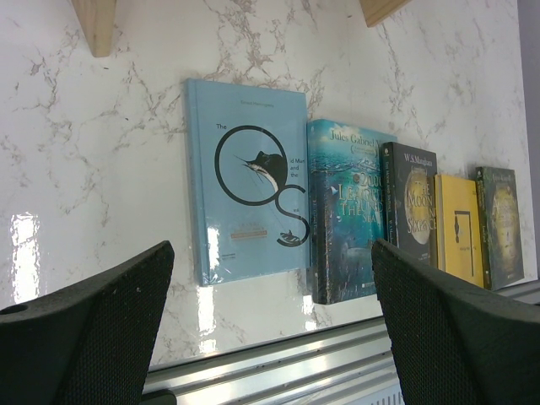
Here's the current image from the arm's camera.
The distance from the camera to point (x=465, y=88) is 61.3 centimetres.
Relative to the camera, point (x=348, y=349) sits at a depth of 43.5 centimetres.
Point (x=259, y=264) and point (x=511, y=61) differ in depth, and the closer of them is point (x=259, y=264).
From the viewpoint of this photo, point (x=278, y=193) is 38.4 centimetres away.
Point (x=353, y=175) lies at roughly 41.3 centimetres from the camera.
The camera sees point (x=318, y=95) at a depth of 44.0 centimetres.
